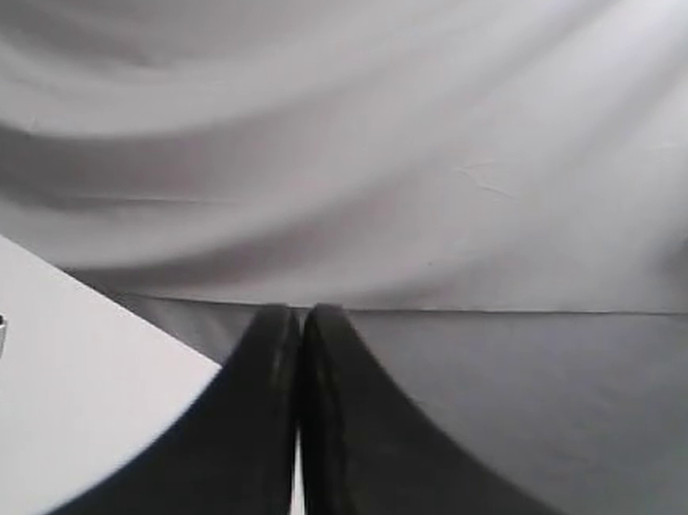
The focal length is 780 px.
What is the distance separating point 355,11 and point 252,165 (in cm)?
30.2

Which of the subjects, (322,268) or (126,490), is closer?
(126,490)

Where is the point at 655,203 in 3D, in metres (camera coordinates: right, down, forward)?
(0.423, -0.076, 1.103)

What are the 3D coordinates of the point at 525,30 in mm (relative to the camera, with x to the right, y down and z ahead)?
(252, -315, 1085)

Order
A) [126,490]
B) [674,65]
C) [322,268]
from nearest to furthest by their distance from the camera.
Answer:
[126,490], [674,65], [322,268]

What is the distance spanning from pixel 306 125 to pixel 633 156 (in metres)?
0.478

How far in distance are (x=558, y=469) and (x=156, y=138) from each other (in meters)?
0.829

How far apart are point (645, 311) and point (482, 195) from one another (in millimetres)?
274

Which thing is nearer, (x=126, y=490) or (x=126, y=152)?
(x=126, y=490)

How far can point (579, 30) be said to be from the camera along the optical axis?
3.514 feet

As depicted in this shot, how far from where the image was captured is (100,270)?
4.587 ft

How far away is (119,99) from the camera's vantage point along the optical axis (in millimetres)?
1318

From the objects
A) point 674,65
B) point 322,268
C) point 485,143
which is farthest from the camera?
point 322,268

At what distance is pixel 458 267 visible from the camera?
1.222 m

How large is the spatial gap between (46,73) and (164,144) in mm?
274

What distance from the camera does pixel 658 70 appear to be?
1.055 m

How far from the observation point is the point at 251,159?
4.174ft

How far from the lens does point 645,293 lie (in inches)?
44.99

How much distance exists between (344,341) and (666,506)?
1246 mm

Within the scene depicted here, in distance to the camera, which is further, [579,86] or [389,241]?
[389,241]

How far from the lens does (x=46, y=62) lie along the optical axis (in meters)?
1.357

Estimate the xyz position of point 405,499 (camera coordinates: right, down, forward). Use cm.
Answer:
(0.5, 2.0, 6.8)

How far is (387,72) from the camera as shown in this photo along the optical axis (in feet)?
3.827
